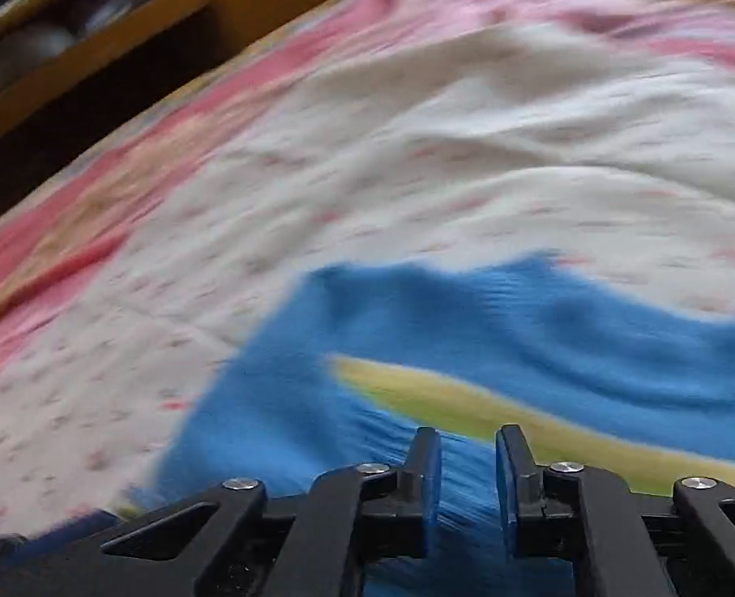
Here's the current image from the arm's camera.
How far is it from pixel 271,433 over to pixel 726,293 (m)?
0.230
Camera-to-pixel 271,433 range (m)?
0.250
Of pixel 605,312 and pixel 100,98, which lies nearer to the camera?
pixel 605,312
Any idea how far pixel 605,312 is from pixel 170,27 (m)?
1.288
Which is farther away in this picture, pixel 170,27 or pixel 726,293?
pixel 170,27
Say which is nearer to the lens: pixel 104,494 or pixel 627,74.
pixel 104,494
If you stretched a string from pixel 100,98 straight to pixel 627,74, how long would it be (m)?
1.102
